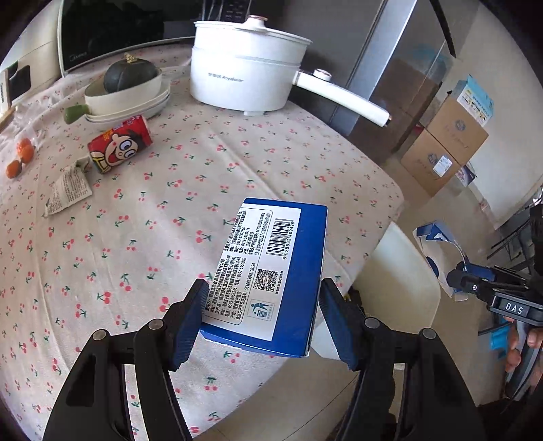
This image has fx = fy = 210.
Which edge of the photo, right or left, is the dark green squash nearer to? -> left
Is a rightward sweep from the image centre the one that risks meeting the dark green squash? -> no
